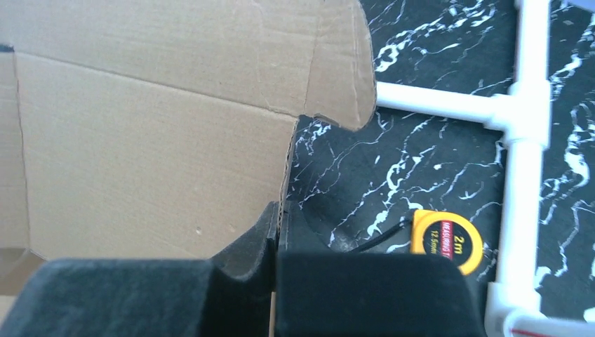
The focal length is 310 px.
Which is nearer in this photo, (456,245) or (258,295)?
(258,295)

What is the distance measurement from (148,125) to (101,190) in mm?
81

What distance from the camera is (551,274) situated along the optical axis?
0.253 meters

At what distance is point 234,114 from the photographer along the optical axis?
0.183m

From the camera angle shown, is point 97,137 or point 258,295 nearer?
point 258,295

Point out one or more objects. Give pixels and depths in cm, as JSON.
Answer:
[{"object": "tape measure", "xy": [441, 240], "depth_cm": 26.0}]

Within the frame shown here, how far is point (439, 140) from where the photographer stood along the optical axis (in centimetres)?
31.4

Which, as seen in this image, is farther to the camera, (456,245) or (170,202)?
(456,245)

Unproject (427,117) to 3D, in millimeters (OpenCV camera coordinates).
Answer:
(140, -58, 326)

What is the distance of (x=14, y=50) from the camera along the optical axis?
254mm

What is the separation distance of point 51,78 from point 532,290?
1.352ft

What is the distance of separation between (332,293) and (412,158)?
0.306 meters

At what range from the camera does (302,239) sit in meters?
0.092

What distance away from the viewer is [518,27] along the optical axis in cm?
33.0

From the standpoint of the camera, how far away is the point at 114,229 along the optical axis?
0.250 meters

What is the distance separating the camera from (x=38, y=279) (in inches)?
1.29

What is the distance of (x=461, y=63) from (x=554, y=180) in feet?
0.508

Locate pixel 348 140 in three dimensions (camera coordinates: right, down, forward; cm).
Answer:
(5.5, -3.4, 33.4)
